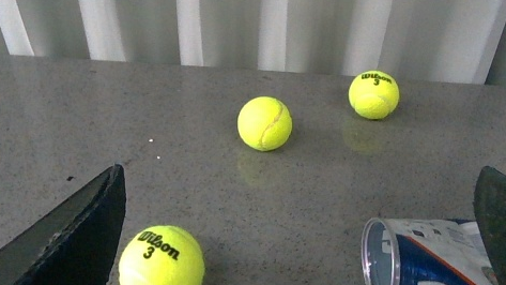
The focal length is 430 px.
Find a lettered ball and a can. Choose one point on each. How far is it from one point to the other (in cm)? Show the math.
Lettered ball: at (372, 92), depth ~ 58.1 cm
Can: at (425, 267), depth ~ 30.6 cm
Gap across the image ~ 13.2 cm
Depth gap = 58.1 - 30.6 = 27.5 cm
Straight-line distance = sqrt(gap across the image**2 + depth gap**2) = sqrt(13.2**2 + 27.5**2) = 30.5 cm
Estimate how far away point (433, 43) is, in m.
0.703
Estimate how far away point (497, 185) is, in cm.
9.1
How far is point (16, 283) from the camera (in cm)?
6.3
